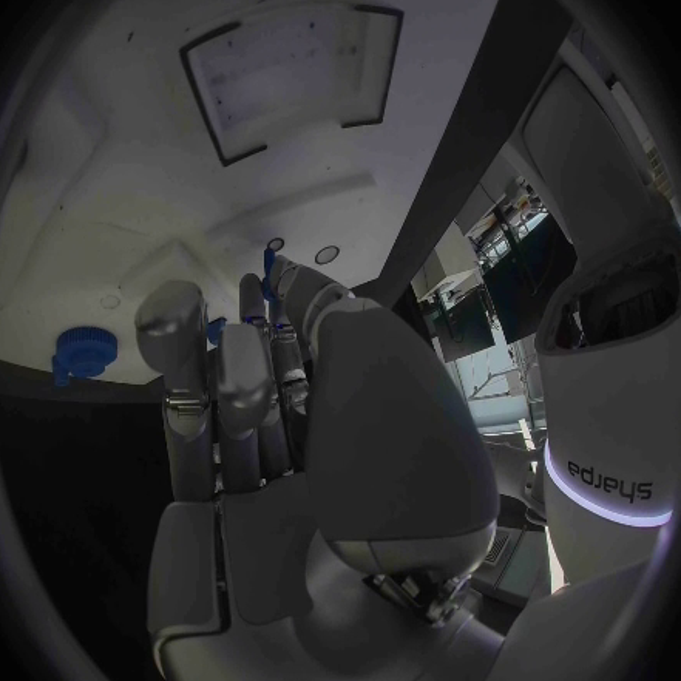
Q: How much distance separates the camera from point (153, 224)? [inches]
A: 2.8 inches
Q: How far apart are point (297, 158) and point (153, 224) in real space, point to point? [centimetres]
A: 7.8 centimetres
